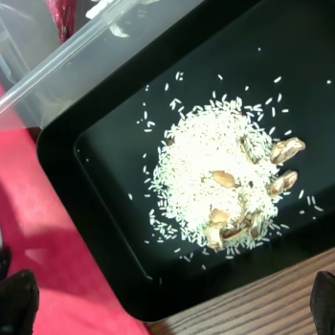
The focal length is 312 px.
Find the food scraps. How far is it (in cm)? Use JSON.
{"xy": [225, 182], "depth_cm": 24.9}
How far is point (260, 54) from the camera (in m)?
0.235
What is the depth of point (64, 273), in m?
0.320
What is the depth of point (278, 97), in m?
0.236
